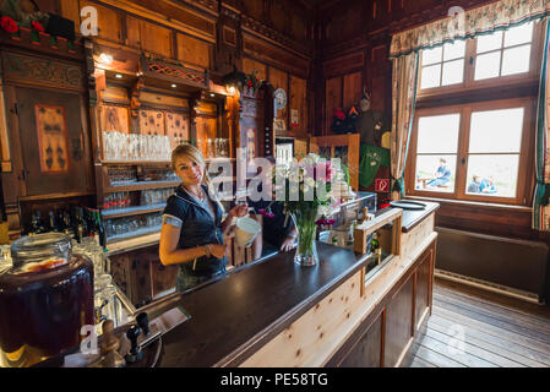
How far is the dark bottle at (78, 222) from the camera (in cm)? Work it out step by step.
Endpoints: (78, 206), (78, 243)
Real size ~ 31.2 cm
Size in pixels = 243 - 206 = 37 px
Focal length ~ 260 px
Depth = focal length * real size / size in pixels = 260 * 31.2 / 37 = 219.2 cm
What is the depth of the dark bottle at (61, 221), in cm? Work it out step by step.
Endpoints: (59, 209), (62, 232)
Real size ~ 19.5 cm
Size in pixels = sqrt((62 - 59)**2 + (232 - 209)**2) = 23 px
Depth = focal length * real size / size in pixels = 260 * 19.5 / 23 = 220.4 cm
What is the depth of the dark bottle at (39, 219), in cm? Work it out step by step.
Endpoints: (38, 209), (38, 233)
Real size ~ 19.5 cm
Size in pixels = 233 - 209 = 24 px
Depth = focal length * real size / size in pixels = 260 * 19.5 / 24 = 211.2 cm
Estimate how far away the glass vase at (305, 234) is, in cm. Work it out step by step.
Endpoints: (306, 203), (307, 266)
Real size ~ 29.4 cm
Size in pixels = sqrt((307 - 306)**2 + (266 - 203)**2) = 63 px
Depth = focal length * real size / size in pixels = 260 * 29.4 / 63 = 121.3 cm
